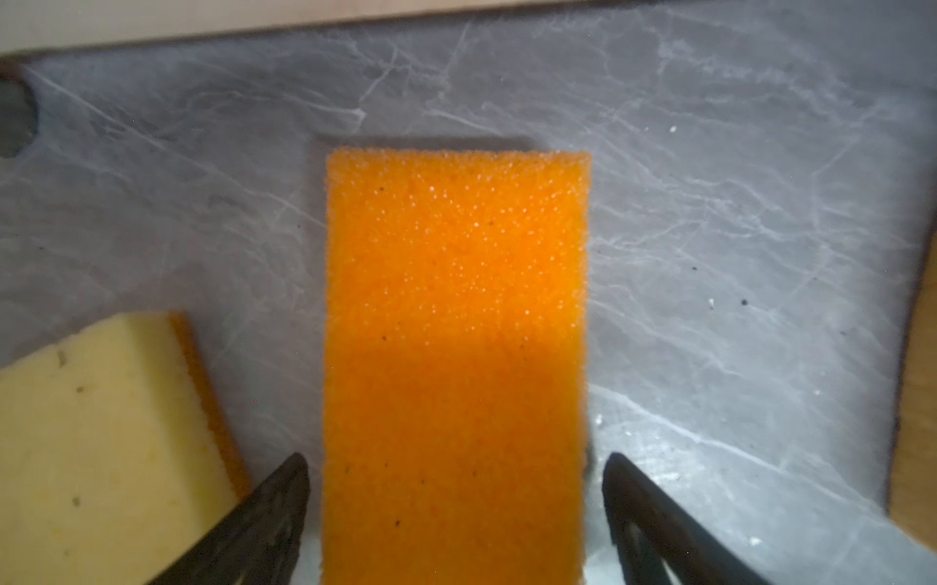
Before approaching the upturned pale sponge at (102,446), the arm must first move 0.091 metres left and 0.015 metres up.
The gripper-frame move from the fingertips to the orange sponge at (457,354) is 0.001 metres right, 0.035 metres up and 0.007 metres forward.
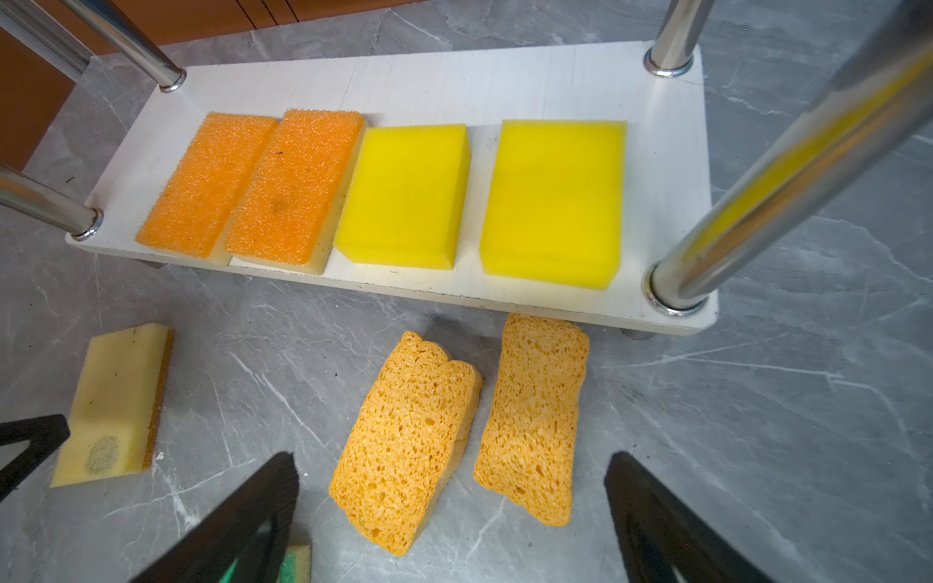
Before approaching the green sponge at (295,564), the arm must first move 0.102 metres left and 0.161 metres down.
